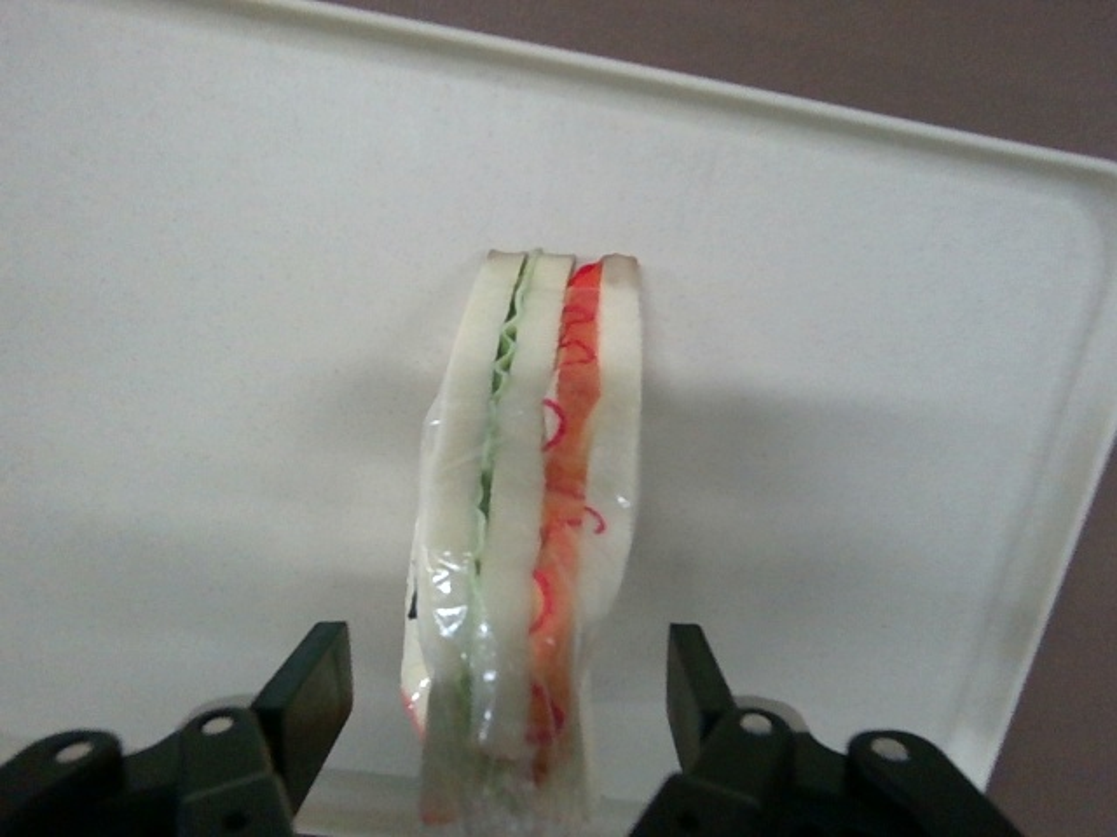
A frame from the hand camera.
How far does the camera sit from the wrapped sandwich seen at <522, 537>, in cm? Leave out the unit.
14.6
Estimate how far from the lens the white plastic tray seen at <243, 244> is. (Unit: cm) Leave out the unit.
20.1
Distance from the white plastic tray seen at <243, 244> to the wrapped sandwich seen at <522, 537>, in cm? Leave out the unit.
12.9
